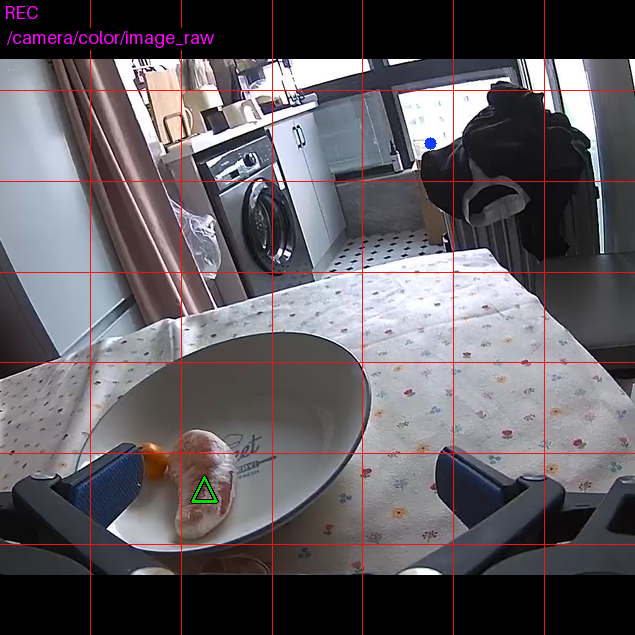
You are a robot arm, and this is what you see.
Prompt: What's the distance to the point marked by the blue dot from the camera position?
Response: About 2.481 m.

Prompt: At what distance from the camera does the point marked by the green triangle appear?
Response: About 0.233 m.

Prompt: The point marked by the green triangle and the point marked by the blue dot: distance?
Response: About 2.611 m.

